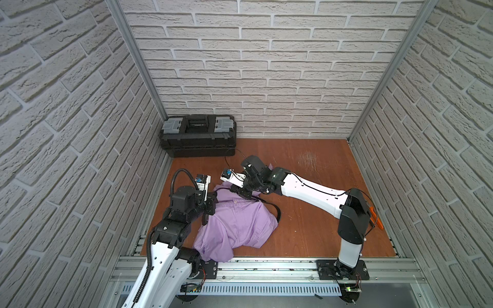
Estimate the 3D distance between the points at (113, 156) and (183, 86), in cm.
49.4
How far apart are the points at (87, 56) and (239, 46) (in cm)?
55.6
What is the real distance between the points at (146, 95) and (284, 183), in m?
0.856
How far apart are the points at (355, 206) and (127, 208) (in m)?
0.899
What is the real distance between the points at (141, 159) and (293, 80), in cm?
86.6
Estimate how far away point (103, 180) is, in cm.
68.4
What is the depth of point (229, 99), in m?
1.058
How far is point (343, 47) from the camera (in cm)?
84.4
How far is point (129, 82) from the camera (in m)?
0.819
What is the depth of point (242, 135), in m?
1.268
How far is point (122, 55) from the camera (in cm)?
78.2
